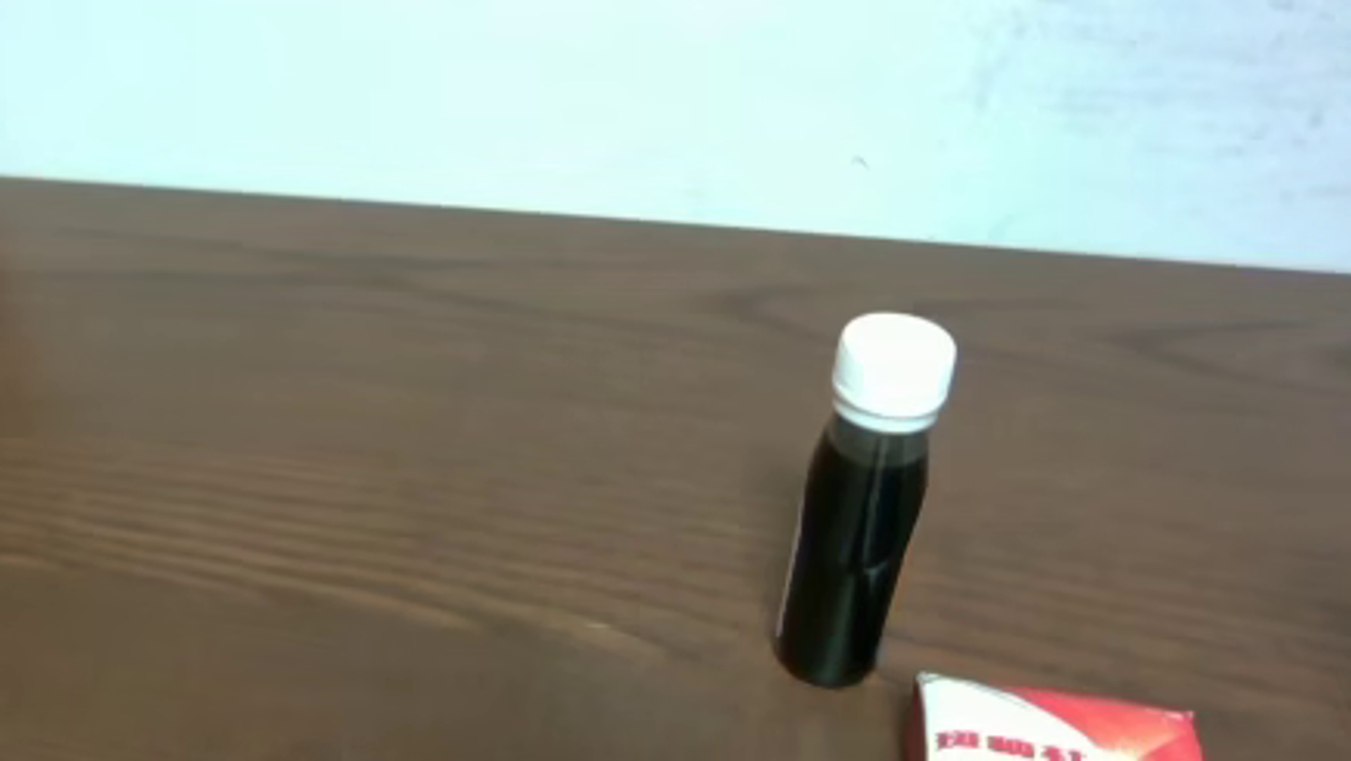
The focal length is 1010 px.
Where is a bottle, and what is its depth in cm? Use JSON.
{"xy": [896, 349], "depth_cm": 25.3}
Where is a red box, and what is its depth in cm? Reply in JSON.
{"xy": [1020, 750], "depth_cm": 25.7}
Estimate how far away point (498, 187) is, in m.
0.604
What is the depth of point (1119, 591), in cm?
34.8
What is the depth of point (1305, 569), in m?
0.356
